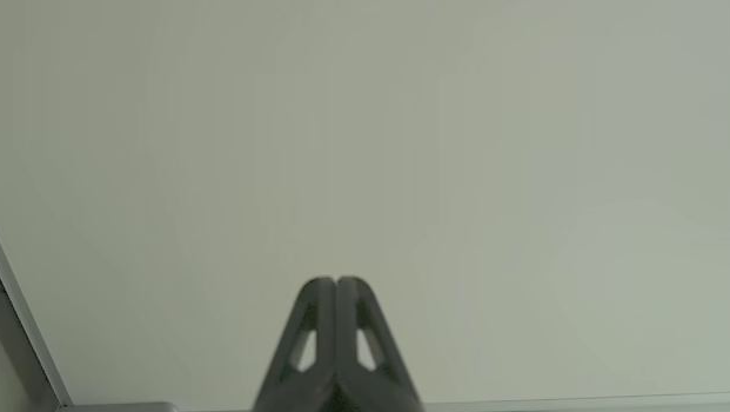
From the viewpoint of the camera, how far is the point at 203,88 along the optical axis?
24.27 inches

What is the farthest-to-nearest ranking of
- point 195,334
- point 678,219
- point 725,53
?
point 195,334 → point 678,219 → point 725,53

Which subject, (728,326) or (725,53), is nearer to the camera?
(725,53)

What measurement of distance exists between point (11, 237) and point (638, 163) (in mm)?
756

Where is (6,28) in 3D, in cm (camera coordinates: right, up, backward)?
(-36.0, 17.8, -57.8)

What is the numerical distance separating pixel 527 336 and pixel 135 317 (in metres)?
0.540

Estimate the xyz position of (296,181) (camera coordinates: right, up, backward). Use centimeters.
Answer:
(-8.0, 2.8, -67.4)

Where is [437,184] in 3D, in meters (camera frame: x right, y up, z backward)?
(0.084, 0.025, -0.682)

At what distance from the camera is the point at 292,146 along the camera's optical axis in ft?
2.142

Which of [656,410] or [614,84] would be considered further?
[656,410]

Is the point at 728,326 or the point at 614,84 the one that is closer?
the point at 614,84

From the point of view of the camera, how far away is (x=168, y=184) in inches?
26.38

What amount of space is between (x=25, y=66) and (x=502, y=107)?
0.503 meters

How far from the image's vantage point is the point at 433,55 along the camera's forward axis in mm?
610

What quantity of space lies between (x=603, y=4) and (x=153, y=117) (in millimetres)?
476

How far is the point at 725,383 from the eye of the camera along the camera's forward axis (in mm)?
858

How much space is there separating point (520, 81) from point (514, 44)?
0.040 m

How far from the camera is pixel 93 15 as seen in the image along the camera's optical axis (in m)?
0.576

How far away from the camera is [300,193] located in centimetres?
68.2

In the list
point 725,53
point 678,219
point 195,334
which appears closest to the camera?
point 725,53

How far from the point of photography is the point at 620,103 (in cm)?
63.9

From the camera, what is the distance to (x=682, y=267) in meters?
0.749

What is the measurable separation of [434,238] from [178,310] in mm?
354
